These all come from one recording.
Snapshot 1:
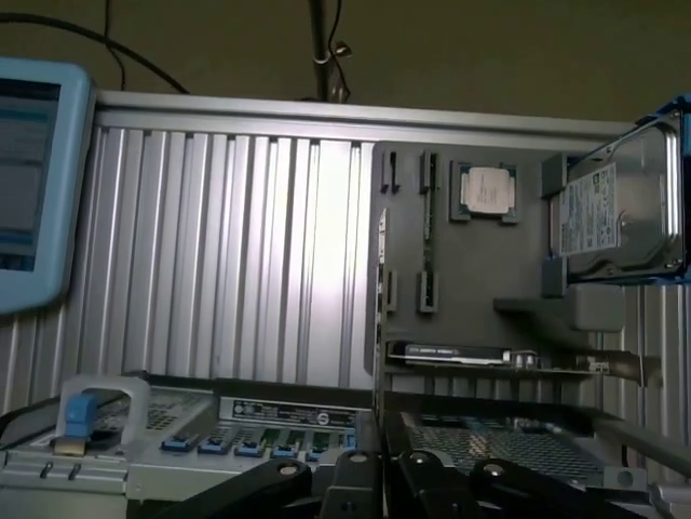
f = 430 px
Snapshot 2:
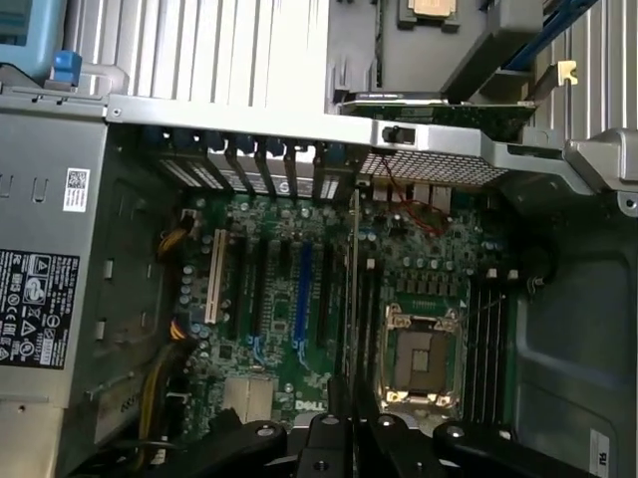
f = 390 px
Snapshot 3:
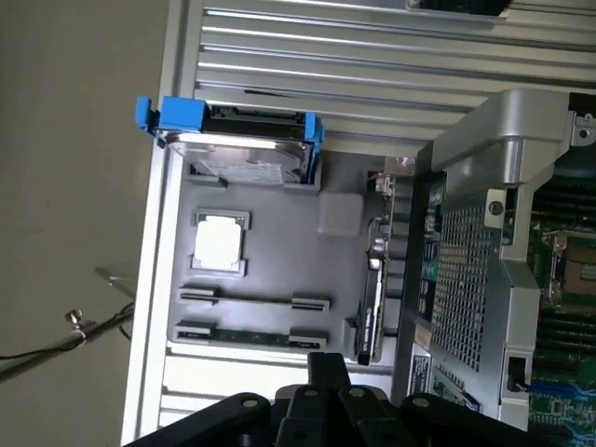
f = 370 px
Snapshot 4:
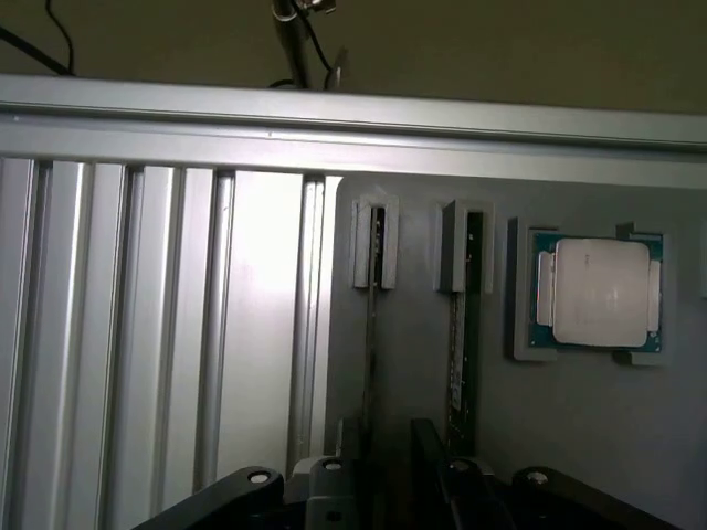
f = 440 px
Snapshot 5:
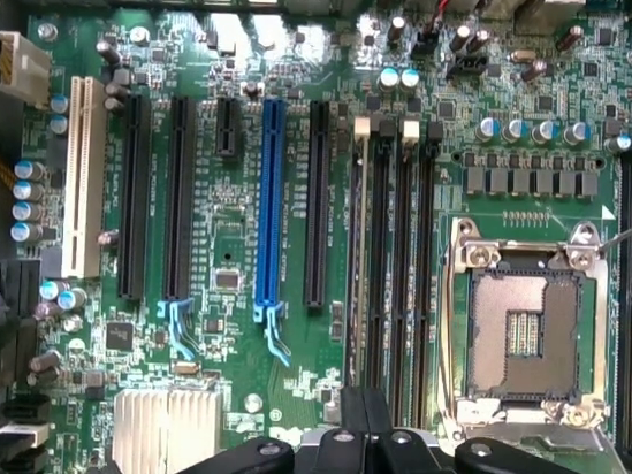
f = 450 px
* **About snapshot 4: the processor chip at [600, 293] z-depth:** 16.8 cm.
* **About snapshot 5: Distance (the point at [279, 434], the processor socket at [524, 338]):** 12.0 cm.
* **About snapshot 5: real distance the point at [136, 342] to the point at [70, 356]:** 3.1 cm.
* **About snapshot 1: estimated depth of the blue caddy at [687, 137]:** 24.6 cm.
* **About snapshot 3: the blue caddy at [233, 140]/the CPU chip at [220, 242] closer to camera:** The blue caddy.
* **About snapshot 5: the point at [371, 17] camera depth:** 20.8 cm.
